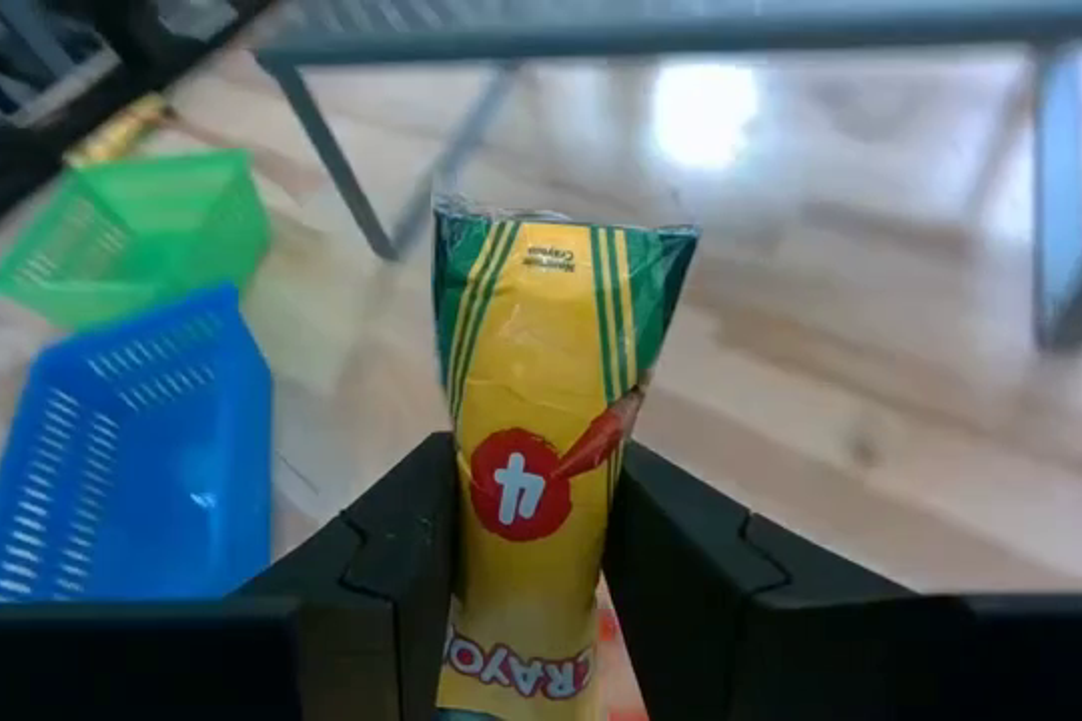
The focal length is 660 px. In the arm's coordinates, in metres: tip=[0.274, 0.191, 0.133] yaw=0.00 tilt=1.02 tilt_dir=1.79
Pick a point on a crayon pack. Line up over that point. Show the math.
Crayon pack: pixel (552, 419)
Spot straight below the gripper: (537, 467)
Error right in the image ≈ 0.009 m
Error up in the image ≈ -0.008 m, ignoring height (the point only appears above the landing spot because of the viewpoint)
Image right, in the arm's axes = (cos(yaw), sin(yaw)) = (cos(0.00), sin(0.00)) = (1.000, 0.000)
Image up, in the arm's axes = (-sin(yaw), cos(yaw)) = (0.000, 1.000)
Move = error right × image right + error up × image up = 0.009 × (1.000, 0.000) + (-0.008) × (0.000, 1.000) = (0.009, -0.008) m
Target = tip + move = (0.274, 0.191) + (0.009, -0.008) = (0.283, 0.183) m
Distance to move = √(0.009² + (-0.008)²) = 0.012 m
Already lined up (within 0.02 m)? 0.012 < 0.02, so yes
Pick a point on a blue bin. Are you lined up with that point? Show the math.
Blue bin: pixel (139, 471)
Spot straight below the gripper: (537, 467)
Error right in the image ≈ -0.239 m
Error up in the image ≈ 0.098 m
Image right, in the arm's axes = (cos(yaw), sin(yaw)) = (cos(0.00), sin(0.00)) = (1.000, 0.000)
Image up, in the arm's axes = (-sin(yaw), cos(yaw)) = (0.000, 1.000)
Move = error right × image right + error up × image up = -0.239 × (1.000, 0.000) + 0.098 × (0.000, 1.000) = (-0.239, 0.098) m
Target = tip + move = (0.274, 0.191) + (-0.239, 0.098) = (0.035, 0.289) m
Distance to move = √((-0.239)² + 0.098²) = 0.258 m
Lined up (within 0.02 m)? 0.258 ≥ 0.02, so no
